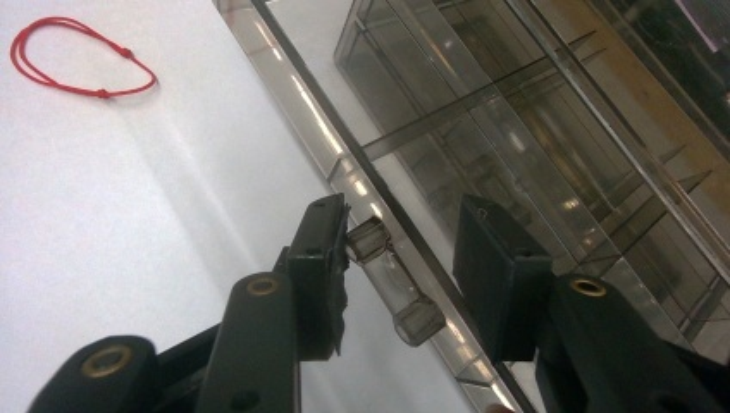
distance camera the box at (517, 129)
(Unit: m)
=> approximately 0.129 meters
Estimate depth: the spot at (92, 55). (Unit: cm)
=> approximately 17.9 centimeters
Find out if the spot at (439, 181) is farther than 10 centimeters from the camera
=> yes
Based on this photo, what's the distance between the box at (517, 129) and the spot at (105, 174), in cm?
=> approximately 17.1 centimeters
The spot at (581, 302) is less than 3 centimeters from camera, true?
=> no
